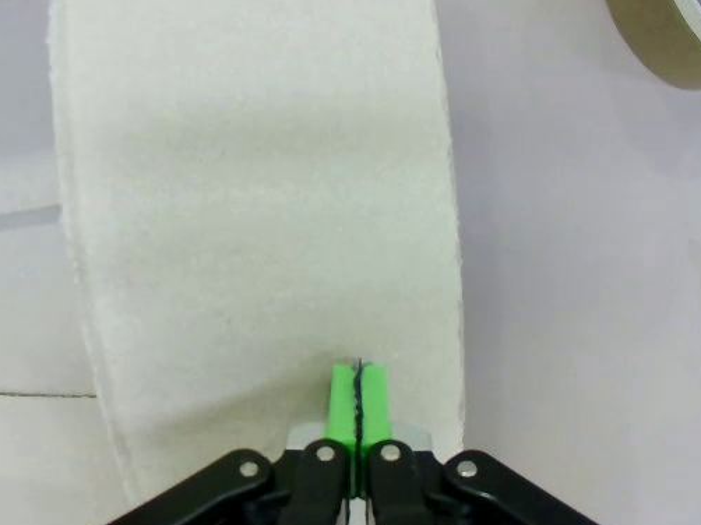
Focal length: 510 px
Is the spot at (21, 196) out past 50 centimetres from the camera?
no

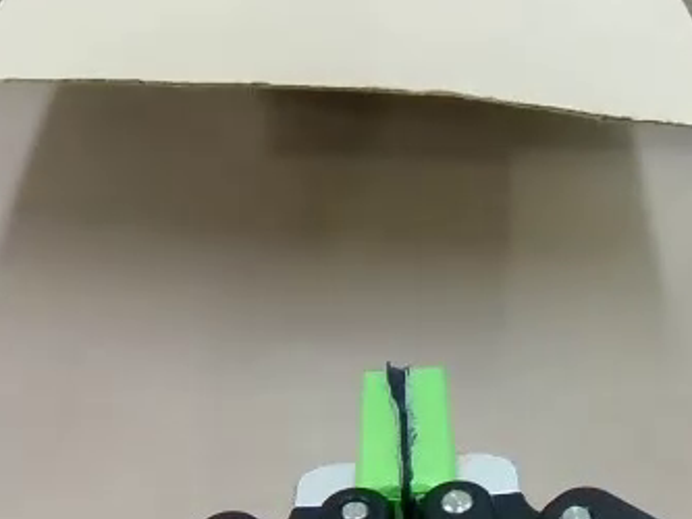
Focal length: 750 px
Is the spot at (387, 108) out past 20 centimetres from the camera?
yes

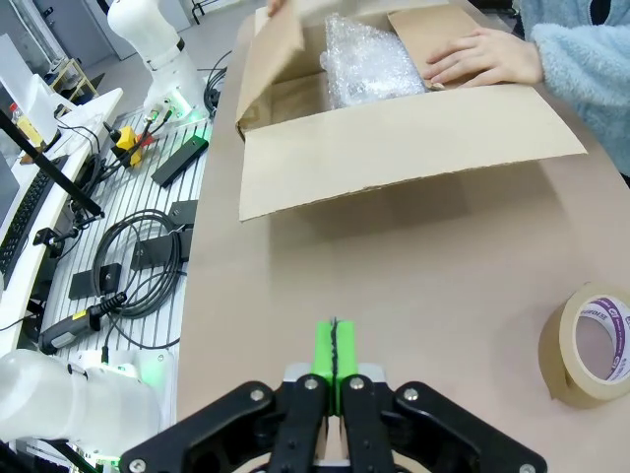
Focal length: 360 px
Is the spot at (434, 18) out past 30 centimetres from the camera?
yes

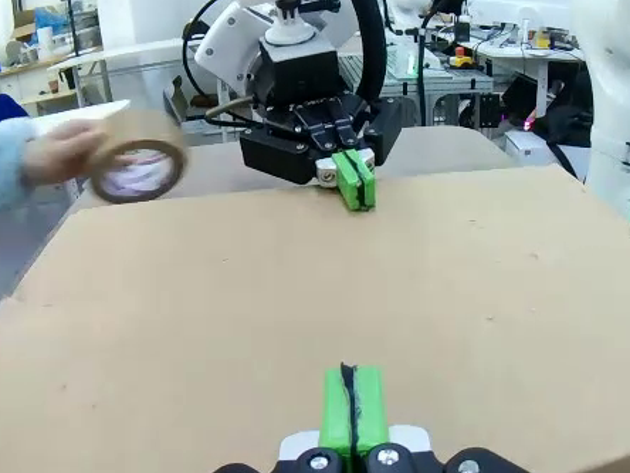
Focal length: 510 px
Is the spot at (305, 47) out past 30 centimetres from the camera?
yes

